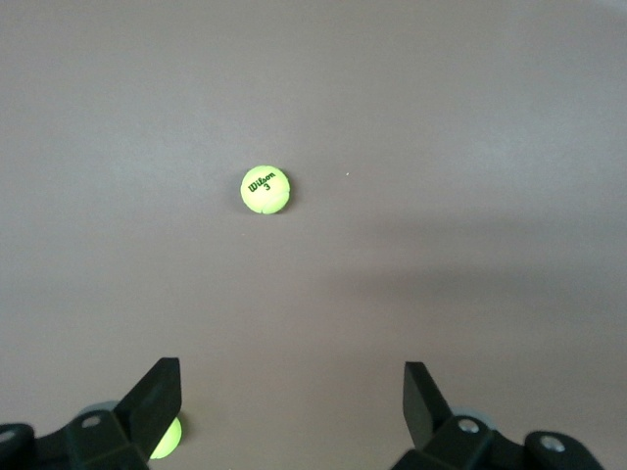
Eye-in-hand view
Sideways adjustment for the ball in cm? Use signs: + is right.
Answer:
-6.0
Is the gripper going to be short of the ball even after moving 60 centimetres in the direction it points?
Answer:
nope
